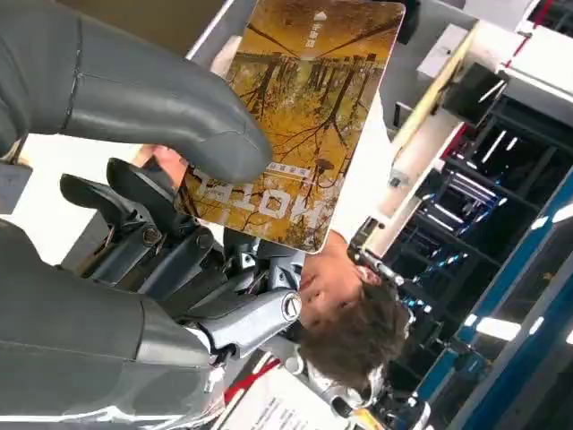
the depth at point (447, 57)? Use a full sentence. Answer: Point (447, 57) has a depth from the camera of 2.30 m.
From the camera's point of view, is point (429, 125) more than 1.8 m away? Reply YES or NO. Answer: YES
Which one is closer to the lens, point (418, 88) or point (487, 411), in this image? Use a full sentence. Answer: Of the two, point (418, 88) and point (487, 411), the one nearest the camera is point (418, 88).
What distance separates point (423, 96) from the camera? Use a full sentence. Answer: From where the picture was taken, point (423, 96) is about 2.32 m away.
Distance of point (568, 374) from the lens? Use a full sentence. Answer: The depth of point (568, 374) is 2.71 m.
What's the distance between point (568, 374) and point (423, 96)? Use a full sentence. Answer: The 3D distance between point (568, 374) and point (423, 96) comes to 2.14 m.
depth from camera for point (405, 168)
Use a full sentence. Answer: The distance between the lens and point (405, 168) is 2.58 m.
